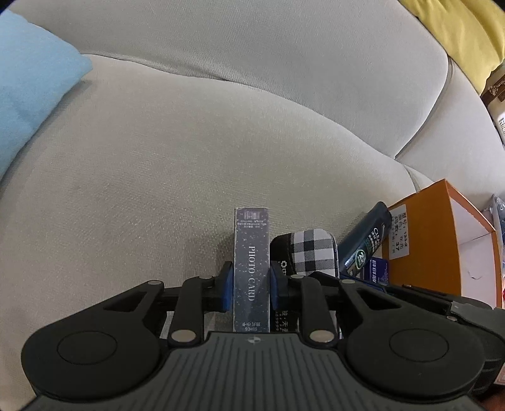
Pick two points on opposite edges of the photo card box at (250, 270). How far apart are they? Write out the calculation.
True size ≈ 1.9 cm
Opposite edges: (234, 270), (268, 270)
Apparent size = 268 - 234 = 34 px
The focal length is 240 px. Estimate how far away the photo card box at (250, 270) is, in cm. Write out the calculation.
Distance from the camera = focal length · true size / apparent size = 240 · 1.9 / 34 = 13.4 cm
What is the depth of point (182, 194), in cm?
20.8
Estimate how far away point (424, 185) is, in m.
0.431
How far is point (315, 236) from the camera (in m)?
0.171
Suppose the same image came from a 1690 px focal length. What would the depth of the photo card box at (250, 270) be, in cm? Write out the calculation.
Distance from the camera = focal length · true size / apparent size = 1690 · 1.9 / 34 = 94.4 cm
